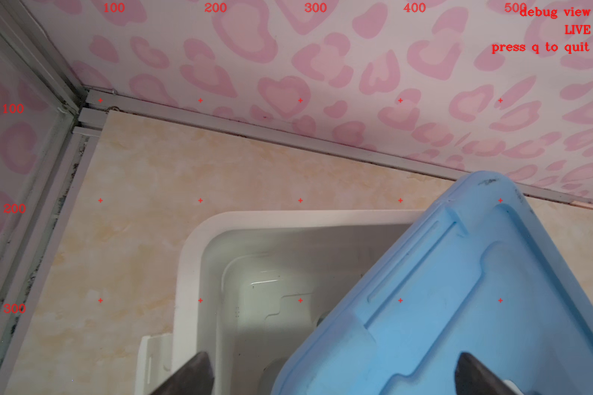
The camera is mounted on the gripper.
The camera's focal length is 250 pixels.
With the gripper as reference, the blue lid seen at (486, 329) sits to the right.
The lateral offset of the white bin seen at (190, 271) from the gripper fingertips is 9 centimetres to the left.
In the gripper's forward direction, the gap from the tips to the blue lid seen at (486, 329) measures 6 centimetres.
